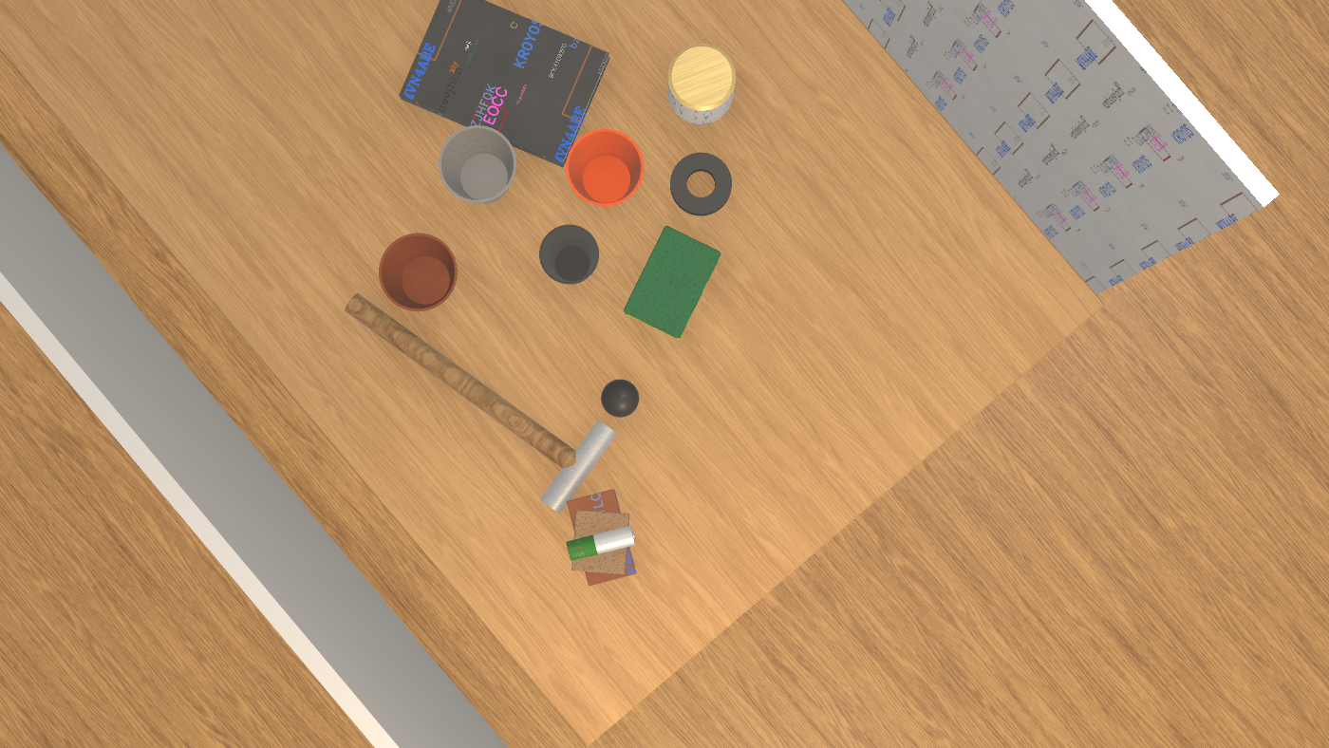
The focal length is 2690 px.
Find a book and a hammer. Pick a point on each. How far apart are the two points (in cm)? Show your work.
Book: at (505, 76), depth ~ 300.2 cm
Hammer: at (493, 404), depth ~ 298.8 cm
Gap in the image plane ~ 36.7 cm
Depth gap = 300.2 - 298.8 = 1.4 cm
Straight-line distance = sqrt(gap in the image plane**2 + depth gap**2) = sqrt(36.7**2 + 1.4**2) = 36.7 cm
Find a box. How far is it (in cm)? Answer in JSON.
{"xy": [596, 526], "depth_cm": 283.9}
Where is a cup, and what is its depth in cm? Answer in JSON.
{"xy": [477, 164], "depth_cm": 302.4}
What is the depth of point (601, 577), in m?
2.908
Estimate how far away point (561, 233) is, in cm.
294.3
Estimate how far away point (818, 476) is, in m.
3.010
